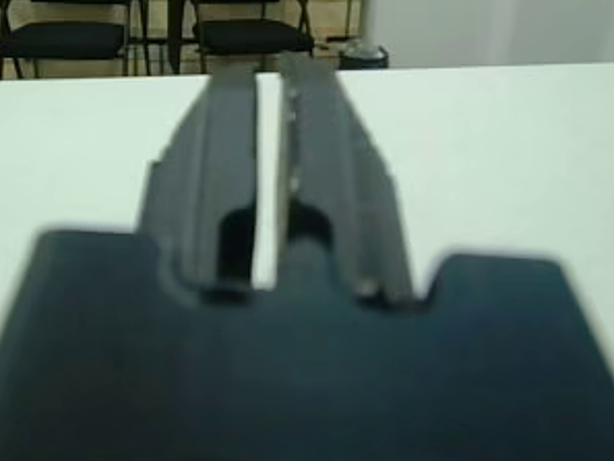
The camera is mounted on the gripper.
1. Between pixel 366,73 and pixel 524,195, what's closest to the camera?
pixel 524,195
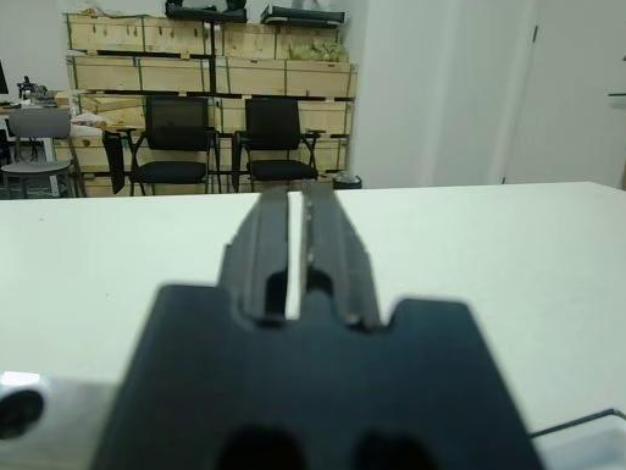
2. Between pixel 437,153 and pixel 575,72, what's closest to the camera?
pixel 575,72
